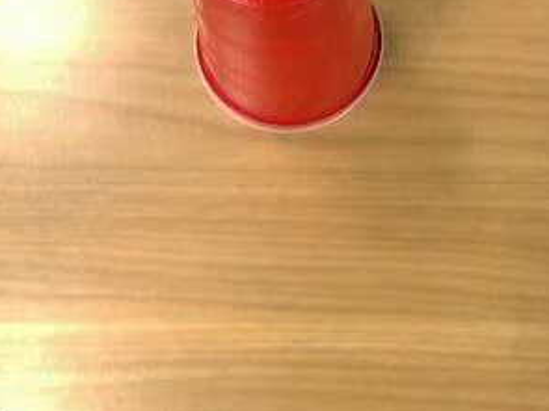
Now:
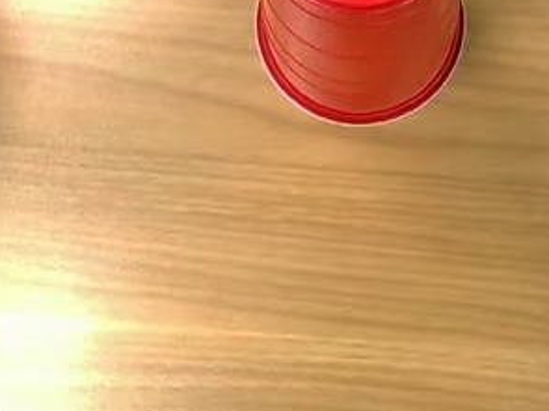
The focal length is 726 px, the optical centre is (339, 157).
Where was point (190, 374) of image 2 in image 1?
[146, 369]
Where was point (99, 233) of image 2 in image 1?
[57, 243]
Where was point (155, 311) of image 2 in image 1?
[111, 311]
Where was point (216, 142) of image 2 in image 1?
[163, 153]
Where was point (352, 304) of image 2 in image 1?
[295, 292]
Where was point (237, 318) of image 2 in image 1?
[188, 313]
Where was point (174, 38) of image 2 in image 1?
[121, 63]
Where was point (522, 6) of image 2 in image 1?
[432, 19]
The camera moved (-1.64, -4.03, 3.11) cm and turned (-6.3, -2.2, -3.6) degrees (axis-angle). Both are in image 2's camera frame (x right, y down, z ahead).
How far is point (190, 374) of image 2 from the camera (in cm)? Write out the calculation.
Same point in image 1: (146, 369)
Lens distortion: small
Corrected for the turn = (146, 369) rotated by (6.3, 2.2, 3.6) degrees = (170, 272)
Parallax in y = 272 - 374 = -102 px
Pixels from centre = 272 - 157 = 115 px
Depth = (focal length * move down - pixels from centre * move ahead) / parallax = (726 * (-4.03) - 115 * 3.11) / (-102) = (-2925.78 - 357.65) / (-102) = -3283.43 / (-102) = 32.2 cm
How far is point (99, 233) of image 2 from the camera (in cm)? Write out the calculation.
Same point in image 1: (57, 243)
Lens distortion: small
Corrected for the turn = (57, 243) rotated by (6.3, 2.2, 3.6) degrees = (88, 146)
Parallax in y = 146 - 233 = -87 px
Pixels from centre = 146 - 157 = -11 px
Depth = (focal length * move down - pixels from centre * move ahead) / parallax = (726 * (-4.03) - (-11) * 3.11) / (-87) = (-2925.78 - (-34.21)) / (-87) = -2891.57 / (-87) = 33.2 cm
